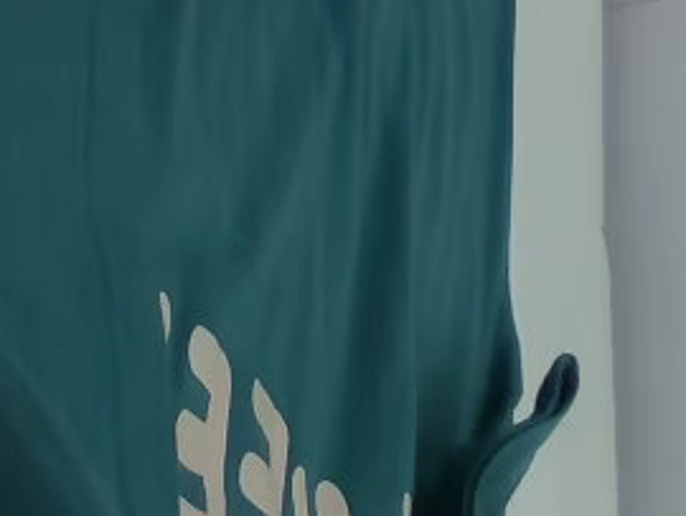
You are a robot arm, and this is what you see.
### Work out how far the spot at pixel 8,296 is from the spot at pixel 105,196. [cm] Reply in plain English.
Taking depth into account, the spot at pixel 8,296 and the spot at pixel 105,196 are 4.9 centimetres apart.

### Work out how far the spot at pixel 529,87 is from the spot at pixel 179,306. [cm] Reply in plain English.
The spot at pixel 529,87 and the spot at pixel 179,306 are 48.8 centimetres apart.

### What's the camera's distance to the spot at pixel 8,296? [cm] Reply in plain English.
The distance between the lens and the spot at pixel 8,296 is 27.0 centimetres.

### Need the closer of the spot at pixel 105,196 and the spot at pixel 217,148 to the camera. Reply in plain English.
In the depth comparison of the spot at pixel 105,196 and the spot at pixel 217,148, the closer one is the spot at pixel 105,196.

